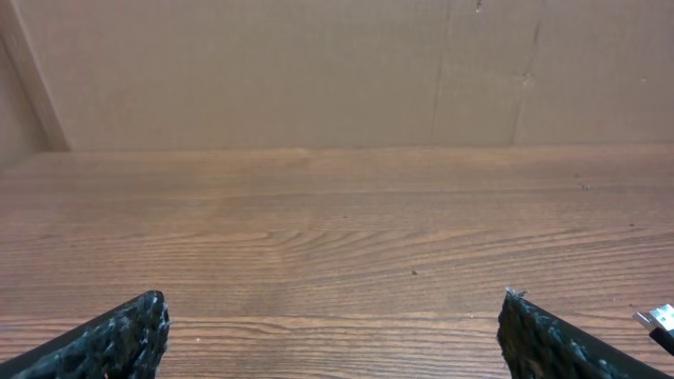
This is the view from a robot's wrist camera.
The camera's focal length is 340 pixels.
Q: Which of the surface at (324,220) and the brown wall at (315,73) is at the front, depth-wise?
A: the surface at (324,220)
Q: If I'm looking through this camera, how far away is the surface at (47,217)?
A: 448 millimetres
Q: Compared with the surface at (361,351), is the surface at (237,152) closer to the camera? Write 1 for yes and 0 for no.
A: 0
